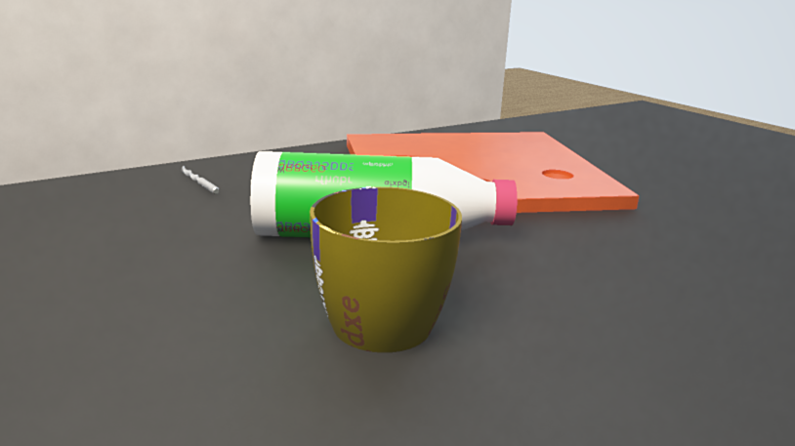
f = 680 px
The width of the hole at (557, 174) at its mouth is 2.6 cm.
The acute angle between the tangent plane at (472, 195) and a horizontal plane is 61°.
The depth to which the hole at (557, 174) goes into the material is 0.4 cm.
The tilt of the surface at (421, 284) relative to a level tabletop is 84°.
